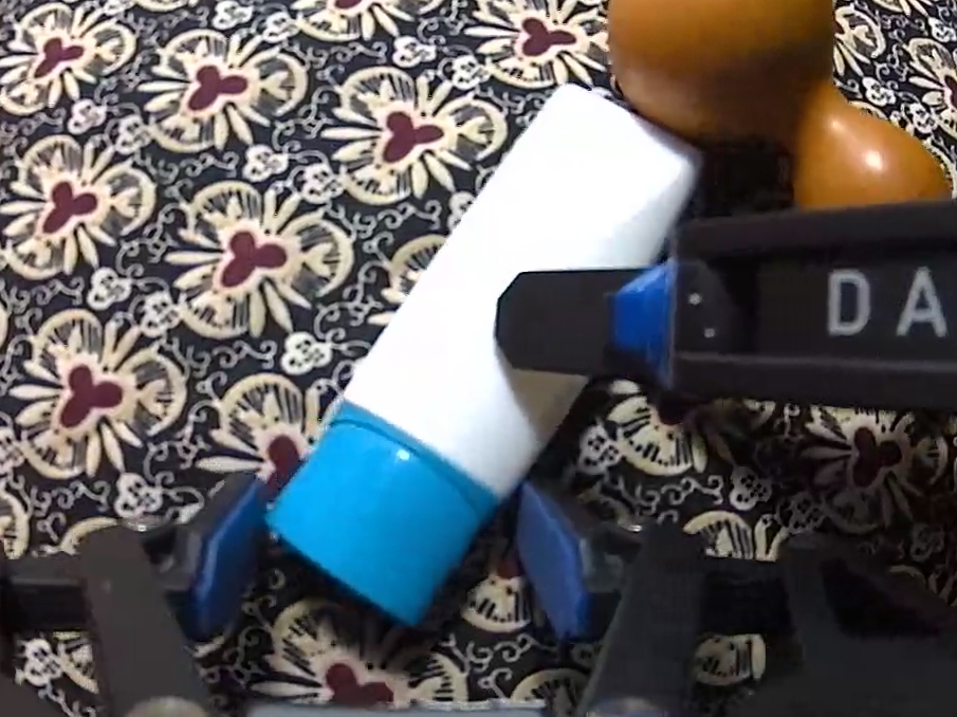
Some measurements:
Q1. If the brown gourd and the blue cap at pixel (376,527) got mixed up and traded places, where would the blue cap at pixel (376,527) sit relative to the brown gourd afterward, right or left?
A1. Right.

Q2. If a sideways scanning beam hits the brown gourd after the blue cap at pixel (376,527), is it travelling toward the right or left?
A2. Right.

